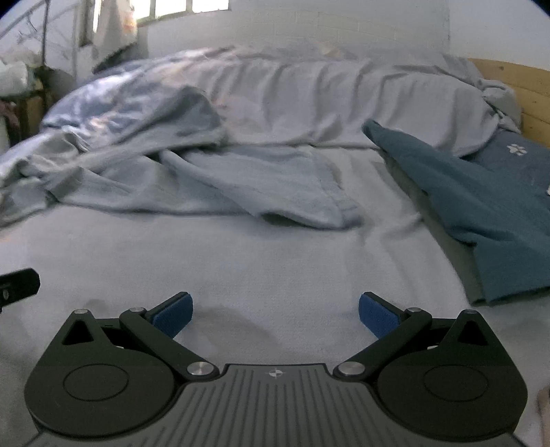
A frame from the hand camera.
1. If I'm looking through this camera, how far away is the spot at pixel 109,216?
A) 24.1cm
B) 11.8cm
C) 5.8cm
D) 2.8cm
A) 24.1cm
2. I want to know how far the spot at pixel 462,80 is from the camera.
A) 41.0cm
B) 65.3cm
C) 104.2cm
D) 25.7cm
B) 65.3cm
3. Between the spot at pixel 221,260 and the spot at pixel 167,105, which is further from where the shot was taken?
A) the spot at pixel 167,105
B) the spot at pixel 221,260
A) the spot at pixel 167,105
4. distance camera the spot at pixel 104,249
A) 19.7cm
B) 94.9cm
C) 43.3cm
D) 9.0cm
A) 19.7cm
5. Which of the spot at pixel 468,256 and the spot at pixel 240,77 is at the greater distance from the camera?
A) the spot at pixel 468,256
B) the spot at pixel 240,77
B) the spot at pixel 240,77
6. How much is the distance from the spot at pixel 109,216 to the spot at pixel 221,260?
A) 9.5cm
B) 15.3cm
B) 15.3cm
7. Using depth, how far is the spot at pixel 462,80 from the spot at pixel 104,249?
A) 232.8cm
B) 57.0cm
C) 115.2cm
C) 115.2cm
